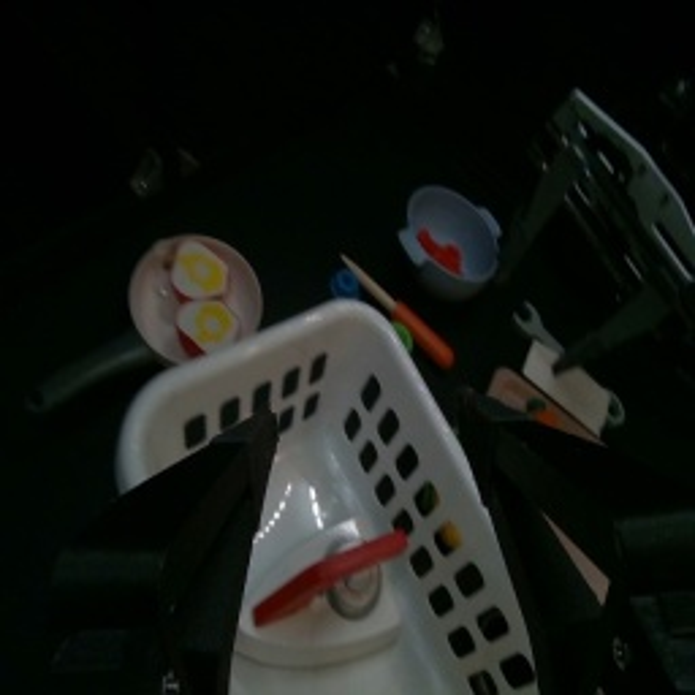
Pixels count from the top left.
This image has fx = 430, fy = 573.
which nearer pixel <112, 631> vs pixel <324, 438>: pixel <112, 631>
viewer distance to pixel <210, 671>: 9.7 centimetres
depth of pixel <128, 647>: 6.8 centimetres
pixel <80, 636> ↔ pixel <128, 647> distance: 0.8 centimetres
